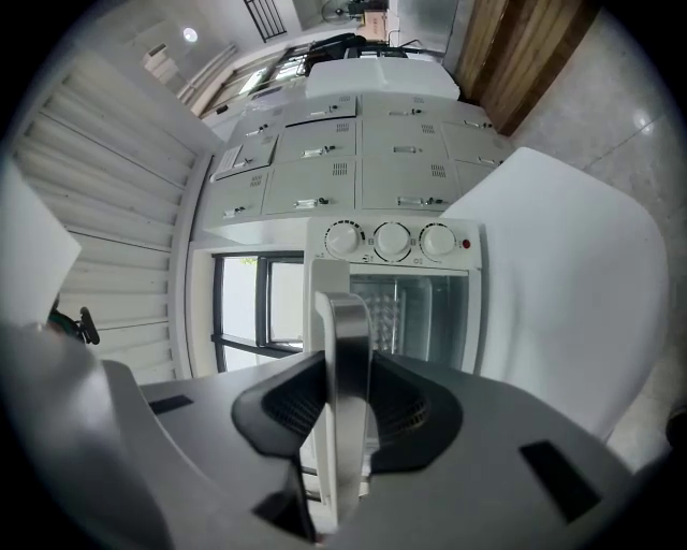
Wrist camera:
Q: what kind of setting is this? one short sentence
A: It's an indoor room with a bank of grey metal lockers and a white chair.
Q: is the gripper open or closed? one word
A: Closed
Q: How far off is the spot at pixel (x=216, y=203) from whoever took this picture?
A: The camera is 73.9 centimetres from the spot at pixel (x=216, y=203).
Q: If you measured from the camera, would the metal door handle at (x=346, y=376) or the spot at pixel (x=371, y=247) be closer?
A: The metal door handle at (x=346, y=376) is the nearer one.
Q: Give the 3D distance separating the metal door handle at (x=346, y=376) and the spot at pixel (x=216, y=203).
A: They're about 110.3 centimetres apart.
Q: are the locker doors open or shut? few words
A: all look shut
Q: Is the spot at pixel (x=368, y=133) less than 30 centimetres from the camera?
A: nope
